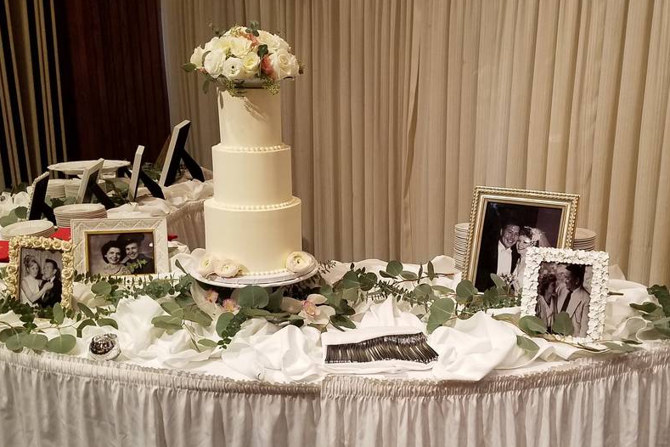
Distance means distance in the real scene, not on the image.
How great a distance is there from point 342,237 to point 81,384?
2816mm

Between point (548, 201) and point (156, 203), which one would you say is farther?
point (156, 203)

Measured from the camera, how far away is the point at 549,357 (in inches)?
60.4

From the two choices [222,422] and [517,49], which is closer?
[222,422]

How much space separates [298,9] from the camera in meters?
4.16

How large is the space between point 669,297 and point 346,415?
2.94ft

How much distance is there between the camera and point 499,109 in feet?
10.6

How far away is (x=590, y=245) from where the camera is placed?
6.34 ft

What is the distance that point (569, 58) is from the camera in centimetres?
287

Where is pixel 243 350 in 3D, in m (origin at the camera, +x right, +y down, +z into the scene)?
(-0.22, 0.31, 1.57)

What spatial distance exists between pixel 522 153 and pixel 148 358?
7.20ft

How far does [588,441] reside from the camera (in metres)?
1.54

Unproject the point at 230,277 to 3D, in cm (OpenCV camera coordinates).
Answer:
(-27, 14, 170)

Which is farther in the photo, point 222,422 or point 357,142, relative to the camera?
point 357,142

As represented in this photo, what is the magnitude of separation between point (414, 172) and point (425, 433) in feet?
8.00

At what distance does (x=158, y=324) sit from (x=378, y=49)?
2.58 meters

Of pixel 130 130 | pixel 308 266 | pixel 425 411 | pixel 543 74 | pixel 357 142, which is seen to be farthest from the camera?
pixel 130 130

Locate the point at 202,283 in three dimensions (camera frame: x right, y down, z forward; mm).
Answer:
(-358, 162, 1765)

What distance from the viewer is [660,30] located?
260 centimetres

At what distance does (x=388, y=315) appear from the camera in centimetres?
176

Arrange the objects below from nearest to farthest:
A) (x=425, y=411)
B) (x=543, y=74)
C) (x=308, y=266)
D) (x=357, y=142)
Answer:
1. (x=425, y=411)
2. (x=308, y=266)
3. (x=543, y=74)
4. (x=357, y=142)

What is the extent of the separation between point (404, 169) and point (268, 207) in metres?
2.19

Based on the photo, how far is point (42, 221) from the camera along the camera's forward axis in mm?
2469
